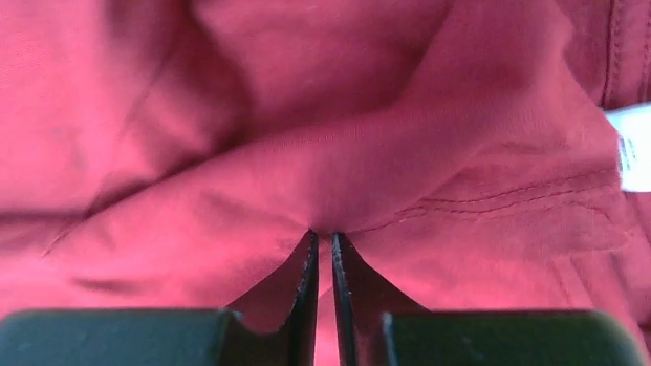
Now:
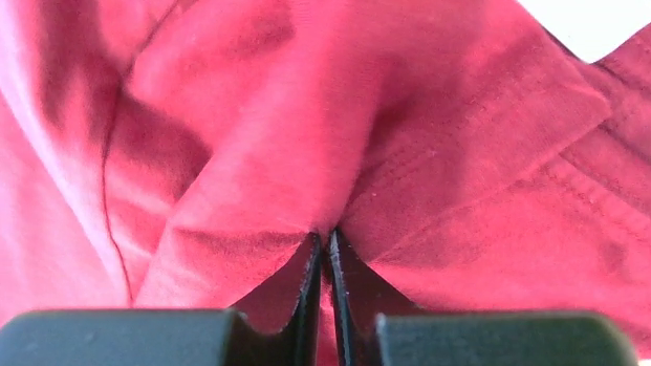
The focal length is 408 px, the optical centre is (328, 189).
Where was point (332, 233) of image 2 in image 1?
moved
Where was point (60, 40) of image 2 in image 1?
out of view
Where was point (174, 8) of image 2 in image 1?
out of view
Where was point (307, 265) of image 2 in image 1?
on the gripper
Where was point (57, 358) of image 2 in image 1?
on the gripper
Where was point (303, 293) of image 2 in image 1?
on the gripper
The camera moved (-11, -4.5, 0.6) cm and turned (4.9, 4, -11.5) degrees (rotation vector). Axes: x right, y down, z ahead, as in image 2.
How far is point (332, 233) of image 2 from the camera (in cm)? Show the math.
In image 1: it moved, so can't triangulate
Depth by eye ≈ 14.5 cm
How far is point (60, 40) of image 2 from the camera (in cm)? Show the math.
In image 1: out of view, so can't triangulate
Depth by eye ≈ 13.7 cm
